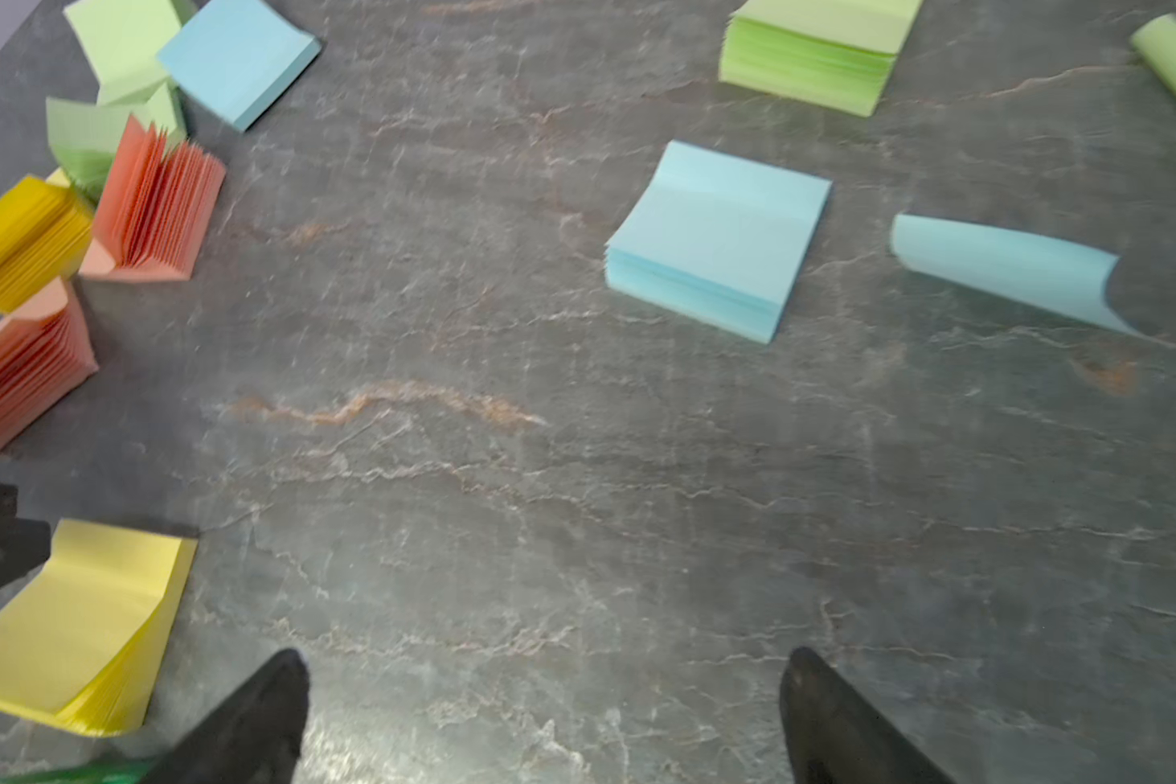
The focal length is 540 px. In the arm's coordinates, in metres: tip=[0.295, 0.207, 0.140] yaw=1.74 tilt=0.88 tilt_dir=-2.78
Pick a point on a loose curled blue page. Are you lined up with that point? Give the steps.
Loose curled blue page: pixel (1007, 267)
Spot straight below the gripper: (613, 652)
Offset right in the image ~ 0.167 m
Offset up in the image ~ 0.136 m
Image right, in the arm's axes = (cos(yaw), sin(yaw)) = (cos(1.74), sin(1.74)) = (-0.168, 0.986)
Image up, in the arm's axes = (-sin(yaw), cos(yaw)) = (-0.986, -0.168)
Move = offset right * image right + offset up * image up = 0.167 * (-0.168, 0.986) + 0.136 * (-0.986, -0.168) = (-0.162, 0.142) m
Goal = tip + move = (0.295, 0.207) + (-0.162, 0.142) = (0.133, 0.349) m
Length of the move = sqrt((-0.162)**2 + 0.142**2) = 0.215 m
Lined up (within 0.02 m)? 0.215 >= 0.02, so no
